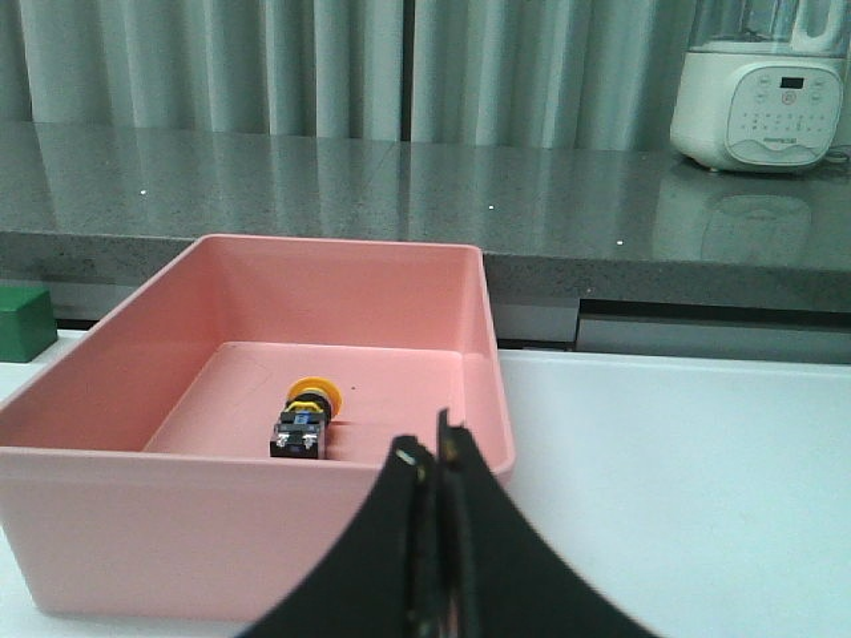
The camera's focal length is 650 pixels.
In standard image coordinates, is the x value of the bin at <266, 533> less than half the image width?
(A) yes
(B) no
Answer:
A
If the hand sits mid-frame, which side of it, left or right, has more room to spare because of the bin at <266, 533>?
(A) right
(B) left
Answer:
A
